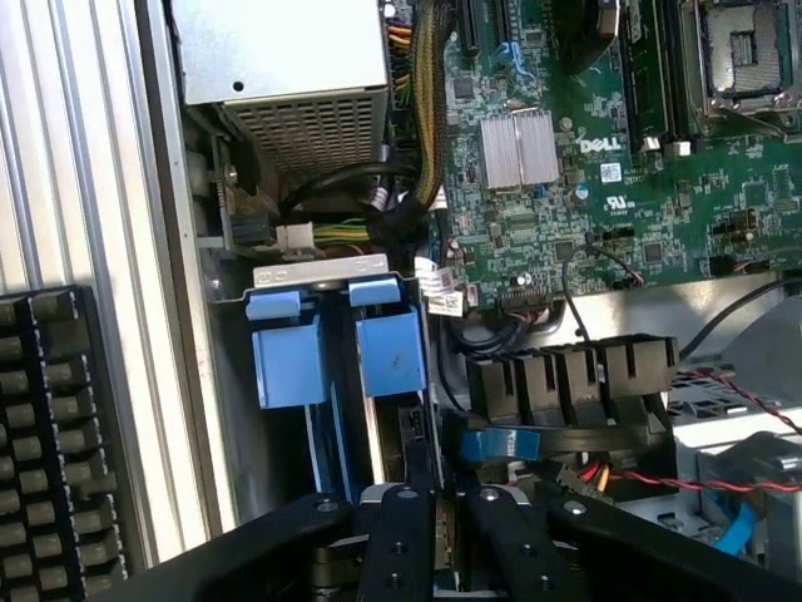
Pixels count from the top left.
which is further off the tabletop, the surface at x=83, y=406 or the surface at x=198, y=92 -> The surface at x=198, y=92.
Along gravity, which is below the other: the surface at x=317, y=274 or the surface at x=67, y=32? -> The surface at x=67, y=32.
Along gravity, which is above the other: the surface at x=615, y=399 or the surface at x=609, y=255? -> The surface at x=615, y=399.
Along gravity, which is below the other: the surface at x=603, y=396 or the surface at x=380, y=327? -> The surface at x=603, y=396.
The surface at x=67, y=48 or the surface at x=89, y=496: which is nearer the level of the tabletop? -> The surface at x=67, y=48.
